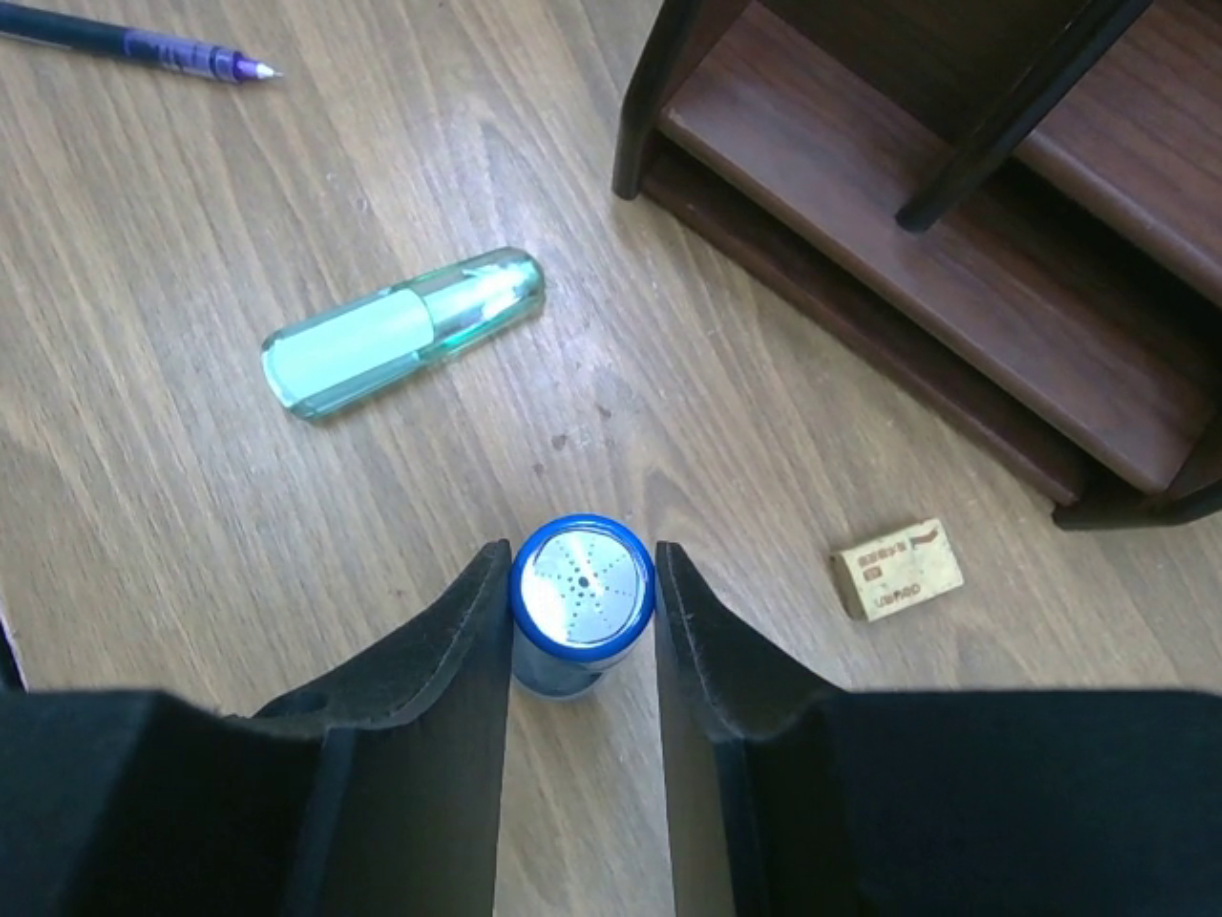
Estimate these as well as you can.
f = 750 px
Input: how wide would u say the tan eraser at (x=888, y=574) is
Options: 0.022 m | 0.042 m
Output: 0.022 m
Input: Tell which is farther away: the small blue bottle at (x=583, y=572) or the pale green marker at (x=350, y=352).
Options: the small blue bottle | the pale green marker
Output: the pale green marker
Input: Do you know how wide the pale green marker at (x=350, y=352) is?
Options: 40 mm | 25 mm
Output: 25 mm
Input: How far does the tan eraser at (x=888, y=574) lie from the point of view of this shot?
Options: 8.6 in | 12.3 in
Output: 8.6 in
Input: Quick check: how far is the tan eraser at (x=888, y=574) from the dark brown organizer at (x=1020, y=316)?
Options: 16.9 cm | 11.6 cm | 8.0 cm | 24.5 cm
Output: 8.0 cm
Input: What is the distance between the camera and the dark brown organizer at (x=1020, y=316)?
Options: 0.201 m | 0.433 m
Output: 0.201 m
